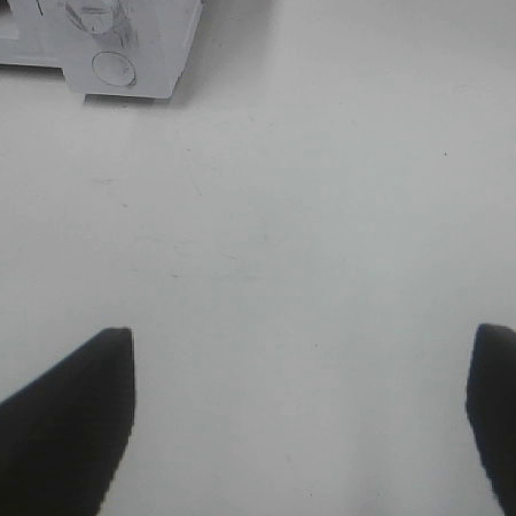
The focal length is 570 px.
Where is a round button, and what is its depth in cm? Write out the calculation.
Position in the image: (112, 68)
Opposite edges: (93, 69), (133, 69)
Size in pixels = 133 - 93 = 40 px
True size ≈ 3.5 cm
Depth = focal length * true size / size in pixels = 570 * 3.5 / 40 = 49.9 cm
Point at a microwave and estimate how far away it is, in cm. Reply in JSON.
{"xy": [115, 25], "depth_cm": 46.1}
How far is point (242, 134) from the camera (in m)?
0.519
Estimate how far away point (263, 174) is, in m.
0.488
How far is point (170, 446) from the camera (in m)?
0.343
